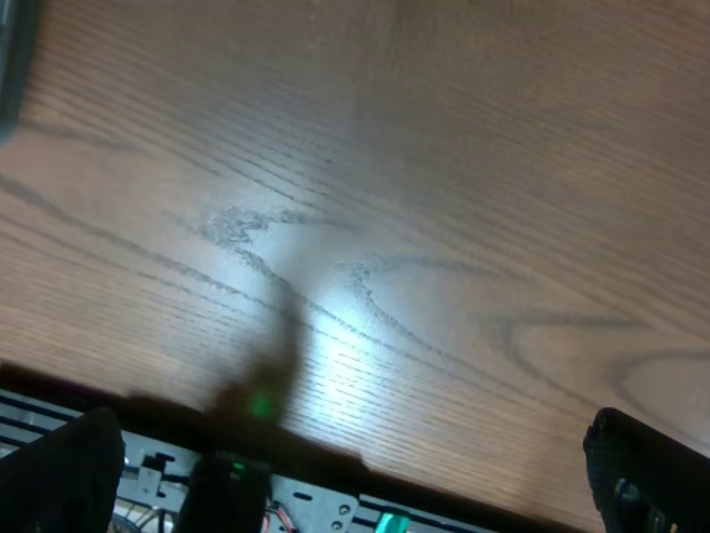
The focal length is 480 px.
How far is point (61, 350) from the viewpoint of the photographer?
366 mm

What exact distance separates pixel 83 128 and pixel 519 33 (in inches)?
10.76

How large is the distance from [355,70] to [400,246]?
0.116 metres

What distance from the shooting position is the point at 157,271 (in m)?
0.340

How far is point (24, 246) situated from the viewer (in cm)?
33.4

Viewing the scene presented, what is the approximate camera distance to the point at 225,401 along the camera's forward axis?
38.2 centimetres

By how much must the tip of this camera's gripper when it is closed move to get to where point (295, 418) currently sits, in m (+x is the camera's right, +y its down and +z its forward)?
(-0.046, 0.089, 0.292)

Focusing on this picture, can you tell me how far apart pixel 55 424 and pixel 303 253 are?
0.798ft

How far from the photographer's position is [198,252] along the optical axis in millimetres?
333

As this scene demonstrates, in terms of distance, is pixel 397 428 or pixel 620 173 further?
pixel 397 428

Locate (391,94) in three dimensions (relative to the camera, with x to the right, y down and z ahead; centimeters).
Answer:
(2.2, -10.4, 29.1)

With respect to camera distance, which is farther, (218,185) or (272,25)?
(218,185)

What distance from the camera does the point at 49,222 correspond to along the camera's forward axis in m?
0.327

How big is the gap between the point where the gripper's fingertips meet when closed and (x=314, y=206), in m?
0.237

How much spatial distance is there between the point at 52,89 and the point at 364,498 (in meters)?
0.373

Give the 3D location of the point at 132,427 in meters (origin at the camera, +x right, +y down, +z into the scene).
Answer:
(-0.175, 0.126, 0.372)

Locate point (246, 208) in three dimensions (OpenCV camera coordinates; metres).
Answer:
(-0.073, -0.039, 0.320)

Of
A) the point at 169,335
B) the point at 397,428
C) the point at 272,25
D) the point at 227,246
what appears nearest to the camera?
the point at 272,25

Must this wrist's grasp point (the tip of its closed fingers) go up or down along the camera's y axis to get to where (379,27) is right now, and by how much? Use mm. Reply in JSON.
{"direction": "up", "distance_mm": 172}

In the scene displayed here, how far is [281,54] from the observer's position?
0.930ft

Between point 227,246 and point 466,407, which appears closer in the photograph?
point 227,246

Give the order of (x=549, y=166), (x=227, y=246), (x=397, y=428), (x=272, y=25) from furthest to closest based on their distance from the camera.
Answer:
(x=397, y=428) → (x=227, y=246) → (x=549, y=166) → (x=272, y=25)

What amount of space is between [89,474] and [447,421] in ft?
1.099

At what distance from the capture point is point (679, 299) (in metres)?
0.342

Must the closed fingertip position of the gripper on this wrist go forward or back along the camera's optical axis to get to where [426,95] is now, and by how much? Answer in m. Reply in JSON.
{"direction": "forward", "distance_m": 0.196}

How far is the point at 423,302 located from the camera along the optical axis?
0.345m

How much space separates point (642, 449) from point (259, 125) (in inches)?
10.75
